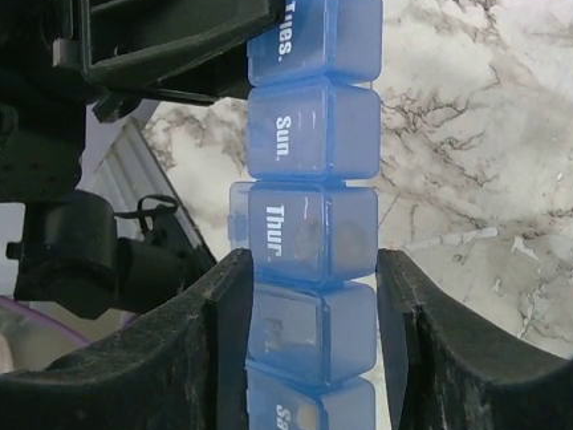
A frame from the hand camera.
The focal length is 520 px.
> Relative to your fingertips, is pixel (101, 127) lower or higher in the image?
Pixel (101, 127) is higher in the image.
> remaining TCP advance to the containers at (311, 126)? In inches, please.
Estimated 0.8 inches.
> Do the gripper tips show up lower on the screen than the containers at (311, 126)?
Yes.
